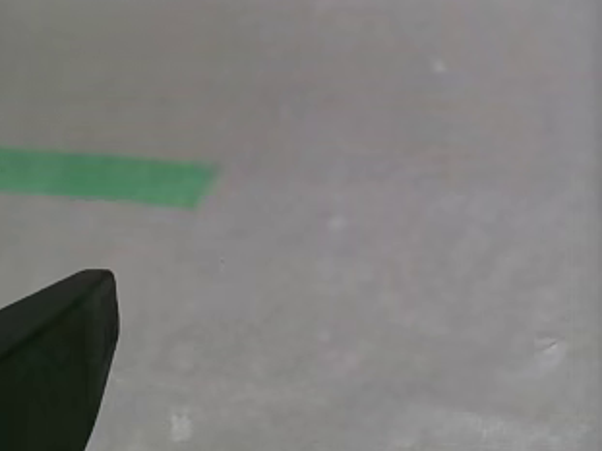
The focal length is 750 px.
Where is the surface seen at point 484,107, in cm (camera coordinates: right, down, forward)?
(7.8, -5.0, 31.4)

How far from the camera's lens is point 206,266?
11.98 inches

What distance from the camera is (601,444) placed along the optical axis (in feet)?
0.932

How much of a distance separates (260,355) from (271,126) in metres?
0.094

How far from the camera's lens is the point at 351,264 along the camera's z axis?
302 millimetres

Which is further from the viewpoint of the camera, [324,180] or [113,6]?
[113,6]

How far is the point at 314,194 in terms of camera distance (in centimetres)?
30.9

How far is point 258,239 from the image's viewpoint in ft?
1.004

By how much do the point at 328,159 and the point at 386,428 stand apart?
4.28 inches

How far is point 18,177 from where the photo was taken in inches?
12.42

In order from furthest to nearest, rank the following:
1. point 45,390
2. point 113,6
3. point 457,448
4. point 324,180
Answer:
point 113,6 > point 324,180 > point 457,448 > point 45,390

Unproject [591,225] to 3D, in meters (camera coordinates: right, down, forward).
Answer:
(0.118, 0.000, 0.301)

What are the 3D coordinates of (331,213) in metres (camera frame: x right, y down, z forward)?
(0.013, -0.005, 0.307)

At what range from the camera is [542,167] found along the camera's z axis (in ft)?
1.008

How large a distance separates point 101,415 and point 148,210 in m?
0.081

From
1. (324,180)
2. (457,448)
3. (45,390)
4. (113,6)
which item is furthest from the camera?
(113,6)

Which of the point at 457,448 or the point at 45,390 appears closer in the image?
the point at 45,390

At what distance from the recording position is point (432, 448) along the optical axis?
28.6 centimetres

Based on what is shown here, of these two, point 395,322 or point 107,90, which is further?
point 107,90

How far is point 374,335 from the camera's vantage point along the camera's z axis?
0.296m

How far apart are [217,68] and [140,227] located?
0.249 feet

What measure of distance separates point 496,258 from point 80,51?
199 mm

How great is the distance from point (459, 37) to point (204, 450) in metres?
0.199
